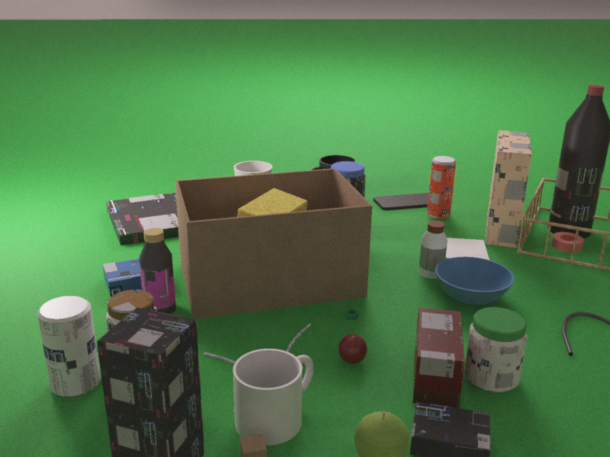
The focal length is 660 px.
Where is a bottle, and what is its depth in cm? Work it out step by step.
Location: (581, 164)
Edges: (571, 225), (596, 84)
Apparent size = √((596 - 571)² + (225 - 84)²) = 143 px
Physical size ≈ 28.8 cm
Depth = focal length · physical size / apparent size = 660 · 28.8 / 143 = 132.9 cm
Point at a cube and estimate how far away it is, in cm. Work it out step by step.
Location: (253, 446)
Edges: (240, 445), (264, 445)
Apparent size = 264 - 240 = 24 px
Physical size ≈ 2.8 cm
Depth = focal length · physical size / apparent size = 660 · 2.8 / 24 = 77.0 cm
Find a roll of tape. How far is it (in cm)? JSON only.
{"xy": [566, 242], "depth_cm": 131.3}
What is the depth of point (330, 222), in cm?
106.2
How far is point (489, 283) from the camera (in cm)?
116.3
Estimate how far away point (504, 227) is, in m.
1.322
